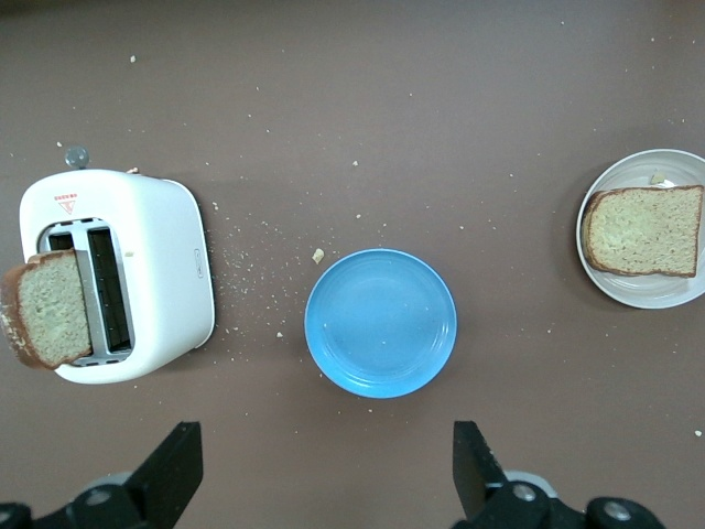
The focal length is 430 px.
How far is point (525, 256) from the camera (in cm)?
55.9
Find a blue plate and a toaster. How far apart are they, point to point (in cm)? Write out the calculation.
Blue plate: pixel (380, 324), depth ≈ 57.3 cm
Toaster: pixel (133, 226), depth ≈ 42.4 cm
Difference in the image plane ≈ 28.0 cm
Depth difference = 57.3 − 42.4 = 14.9 cm
Total distance = √(difference in the image plane² + depth difference²) = √(28.0² + 14.9²) = 31.7 cm
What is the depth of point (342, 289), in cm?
56.7
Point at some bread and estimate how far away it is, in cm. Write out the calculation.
Position in the image: (42, 308)
Opposite edges: (33, 256), (50, 368)
Size in the image = √((50 − 33)² + (368 − 256)²) = 113 px
Actual size ≈ 10.4 cm
Depth = focal length × actual size / size in the image = 430 × 10.4 / 113 = 39.6 cm
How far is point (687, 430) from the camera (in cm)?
56.5
